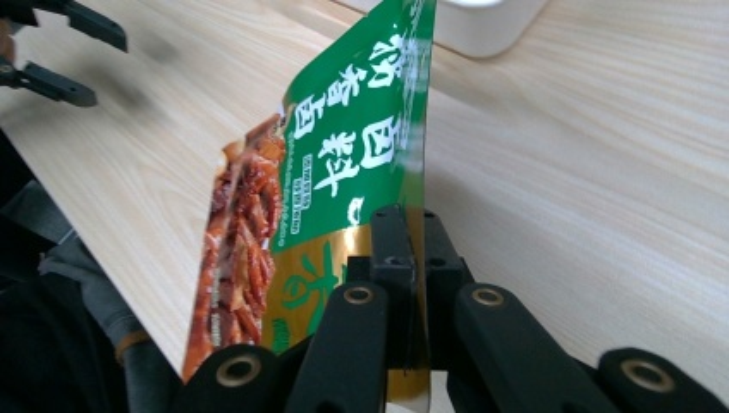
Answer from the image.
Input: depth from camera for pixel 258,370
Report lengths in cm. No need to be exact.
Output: The depth is 5 centimetres.
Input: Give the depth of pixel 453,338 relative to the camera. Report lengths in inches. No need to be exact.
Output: Around 3 inches.
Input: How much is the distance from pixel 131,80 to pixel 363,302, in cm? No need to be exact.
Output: I'd say 38 centimetres.
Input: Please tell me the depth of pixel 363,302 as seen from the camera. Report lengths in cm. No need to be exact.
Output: Somewhere near 7 centimetres.
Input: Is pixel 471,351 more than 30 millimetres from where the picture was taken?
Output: yes
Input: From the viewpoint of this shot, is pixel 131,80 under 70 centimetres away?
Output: yes
